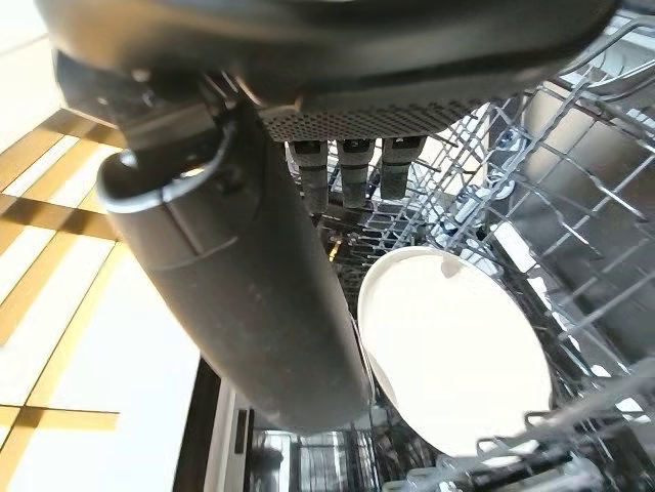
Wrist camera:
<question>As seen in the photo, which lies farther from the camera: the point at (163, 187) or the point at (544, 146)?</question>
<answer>the point at (544, 146)</answer>
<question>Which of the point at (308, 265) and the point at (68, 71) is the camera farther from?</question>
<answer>the point at (308, 265)</answer>
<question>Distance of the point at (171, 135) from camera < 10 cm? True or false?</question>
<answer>true</answer>
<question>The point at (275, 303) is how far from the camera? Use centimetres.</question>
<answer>6.3 cm</answer>
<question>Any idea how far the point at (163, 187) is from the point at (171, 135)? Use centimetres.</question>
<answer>0.8 cm</answer>
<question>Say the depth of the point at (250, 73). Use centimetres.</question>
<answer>4.6 cm</answer>
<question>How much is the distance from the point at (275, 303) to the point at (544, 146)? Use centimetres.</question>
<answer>33.1 cm</answer>
